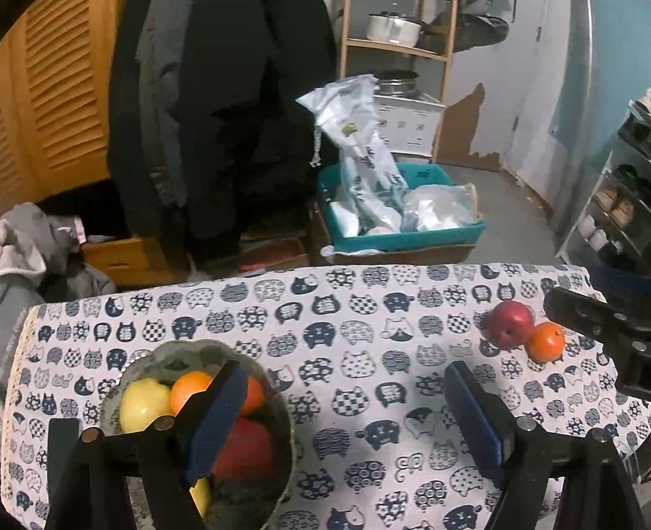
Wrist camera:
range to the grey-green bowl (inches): 8
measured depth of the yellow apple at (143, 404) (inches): 10
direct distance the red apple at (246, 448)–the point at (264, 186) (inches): 21
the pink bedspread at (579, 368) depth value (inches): Can't see any pink bedspread
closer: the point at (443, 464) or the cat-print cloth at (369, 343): point at (443, 464)
